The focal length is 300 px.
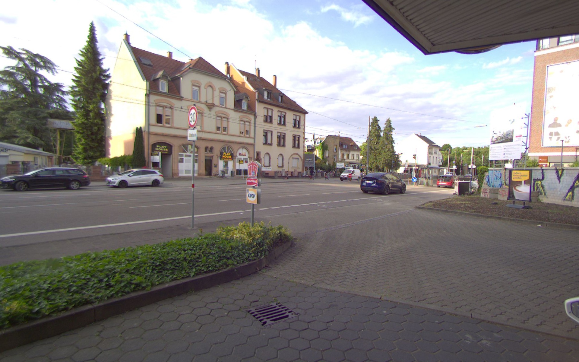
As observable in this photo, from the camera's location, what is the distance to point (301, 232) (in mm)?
8183

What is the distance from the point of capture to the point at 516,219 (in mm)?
9402

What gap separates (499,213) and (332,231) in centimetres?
621

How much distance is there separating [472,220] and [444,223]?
1041 mm

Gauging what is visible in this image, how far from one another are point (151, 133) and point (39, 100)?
52757 mm

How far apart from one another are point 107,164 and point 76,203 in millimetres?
27851

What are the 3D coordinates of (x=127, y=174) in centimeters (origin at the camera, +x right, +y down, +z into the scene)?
(-1341, -68, 2430)

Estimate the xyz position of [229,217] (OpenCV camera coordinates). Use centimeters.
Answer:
(-214, 110, 1012)

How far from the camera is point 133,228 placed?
8.53 m

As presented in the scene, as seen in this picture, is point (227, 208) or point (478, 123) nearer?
point (227, 208)

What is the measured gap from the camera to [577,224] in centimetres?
803

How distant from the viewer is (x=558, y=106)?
103 ft

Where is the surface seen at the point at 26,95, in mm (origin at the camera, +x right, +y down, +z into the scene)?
(-53999, -17133, 60456)

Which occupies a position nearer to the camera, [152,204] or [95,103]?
[152,204]

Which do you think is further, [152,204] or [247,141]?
[247,141]

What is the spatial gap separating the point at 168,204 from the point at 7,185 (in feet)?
45.7

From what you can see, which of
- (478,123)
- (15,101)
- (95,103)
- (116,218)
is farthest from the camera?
(15,101)

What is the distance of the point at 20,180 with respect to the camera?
1910cm

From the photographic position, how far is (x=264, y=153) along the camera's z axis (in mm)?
46677

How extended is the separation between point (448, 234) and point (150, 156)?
31.6 metres

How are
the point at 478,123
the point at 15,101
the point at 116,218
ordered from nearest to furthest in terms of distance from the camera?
the point at 116,218 < the point at 478,123 < the point at 15,101

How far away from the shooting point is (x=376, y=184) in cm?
2205

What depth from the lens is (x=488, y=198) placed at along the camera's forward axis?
16197mm
